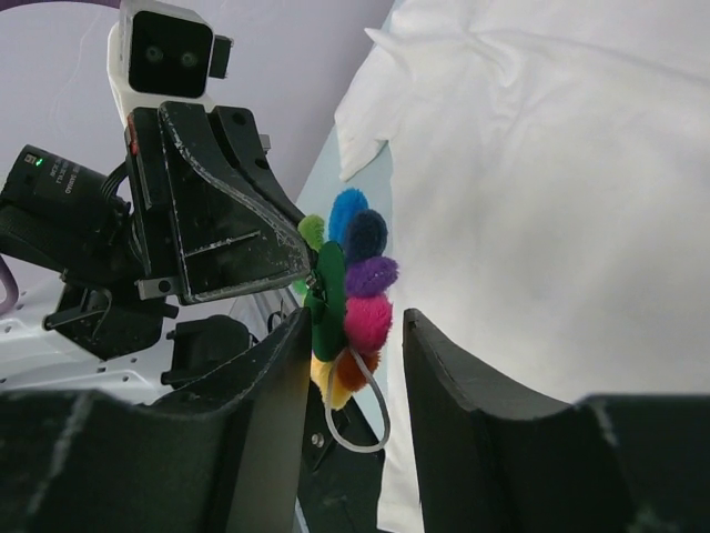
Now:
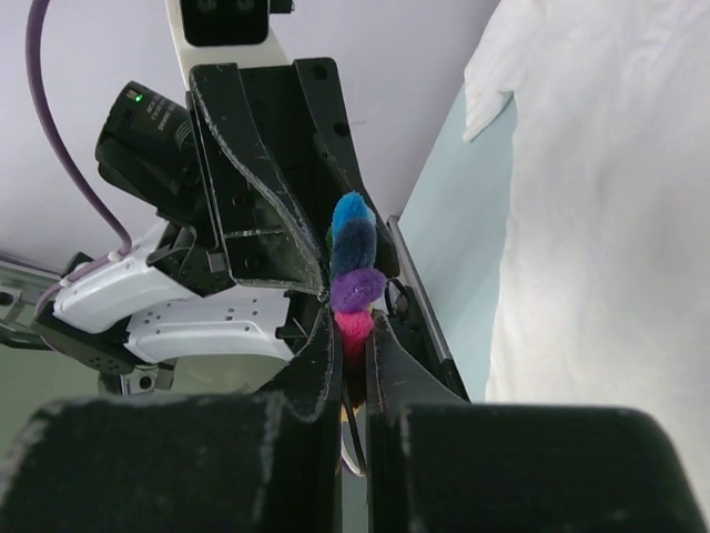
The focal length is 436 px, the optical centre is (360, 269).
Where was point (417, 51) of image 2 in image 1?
[290, 92]
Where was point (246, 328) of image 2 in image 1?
[125, 378]
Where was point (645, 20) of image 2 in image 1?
[496, 99]
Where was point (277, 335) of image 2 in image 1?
[163, 381]
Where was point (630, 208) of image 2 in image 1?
[500, 247]
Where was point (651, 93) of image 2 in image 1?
[508, 157]
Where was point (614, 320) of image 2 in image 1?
[496, 339]
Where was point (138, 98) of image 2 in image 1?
moved
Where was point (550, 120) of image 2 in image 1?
[425, 169]
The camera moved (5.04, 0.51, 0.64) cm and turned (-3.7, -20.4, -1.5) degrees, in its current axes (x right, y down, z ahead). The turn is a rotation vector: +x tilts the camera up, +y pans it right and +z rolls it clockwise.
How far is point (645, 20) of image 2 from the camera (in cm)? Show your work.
Same point in image 1: (496, 99)
Lens distortion: small
With the camera's turn undone = (496, 99) rotated by (3.7, 20.4, 1.5) degrees = (712, 32)
Disparity in x = 712 - 645 = 67 px
Pixels from centre = 712 - 360 = 352 px
Depth = (focal length * move right - pixels from centre * move ahead) / disparity = (436 * 5.04 - 352 * 0.64) / 67 = (2197.44 - 225.28) / 67 = 1972.16 / 67 = 29.4 cm
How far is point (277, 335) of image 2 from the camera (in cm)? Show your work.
Same point in image 1: (163, 381)
Lens distortion: small
With the camera's turn undone = (163, 381) rotated by (3.7, 20.4, 1.5) degrees = (329, 340)
Disparity in x = 329 - 277 = 52 px
Pixels from centre = 329 - 360 = -31 px
Depth = (focal length * move right - pixels from centre * move ahead) / disparity = (436 * 5.04 - (-31) * 0.64) / 52 = (2197.44 - (-19.84)) / 52 = 2217.28 / 52 = 42.6 cm
